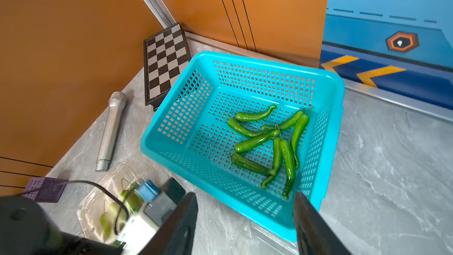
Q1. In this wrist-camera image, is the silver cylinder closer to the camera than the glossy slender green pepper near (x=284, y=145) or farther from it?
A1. Farther.

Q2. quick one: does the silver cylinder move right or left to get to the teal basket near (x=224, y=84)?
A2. Right.

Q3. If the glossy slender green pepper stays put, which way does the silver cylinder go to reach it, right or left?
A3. Right.

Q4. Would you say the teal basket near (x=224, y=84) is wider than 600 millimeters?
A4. No.

